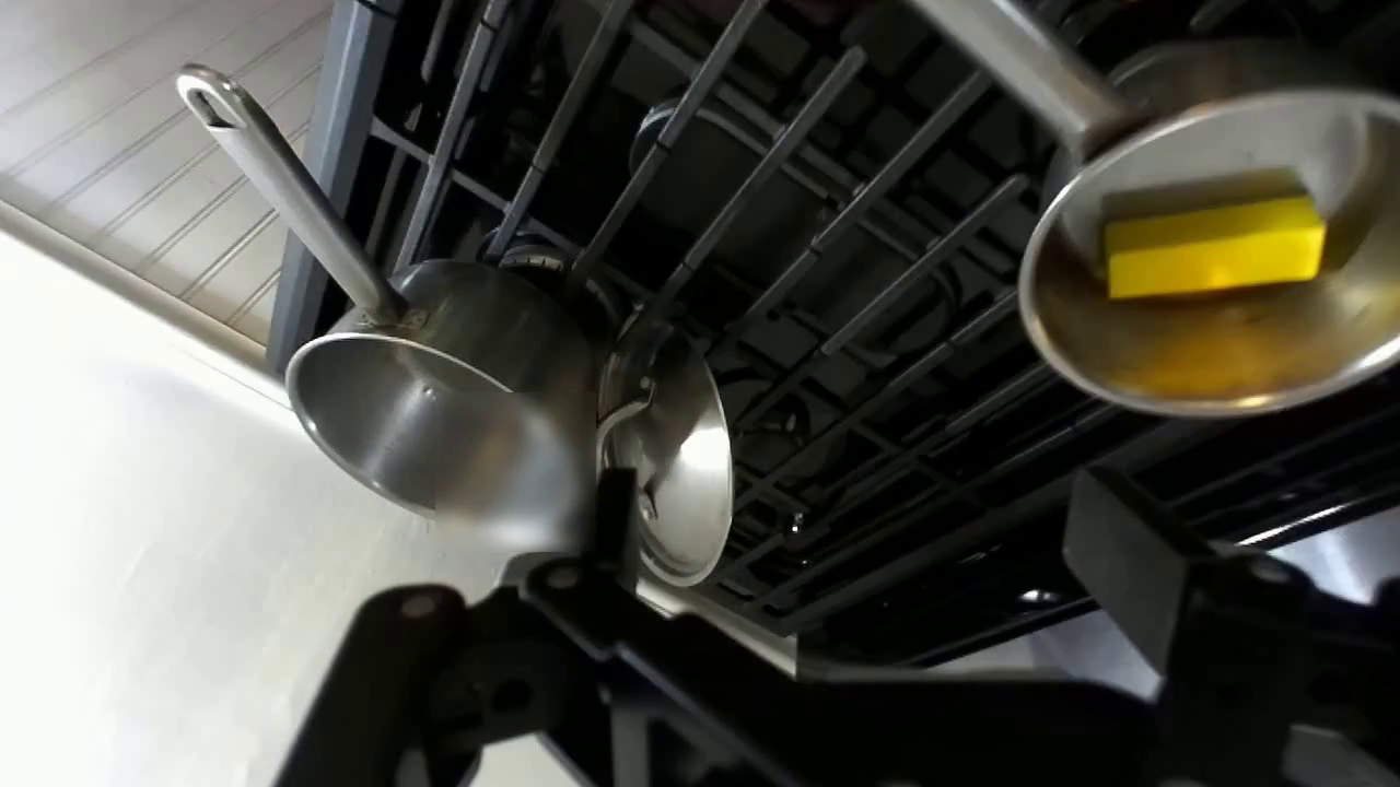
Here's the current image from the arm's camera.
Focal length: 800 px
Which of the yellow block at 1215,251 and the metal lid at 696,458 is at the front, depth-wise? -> yellow block
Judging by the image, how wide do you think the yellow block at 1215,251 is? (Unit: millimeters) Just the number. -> 38
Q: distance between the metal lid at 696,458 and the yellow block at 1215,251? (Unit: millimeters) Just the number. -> 294
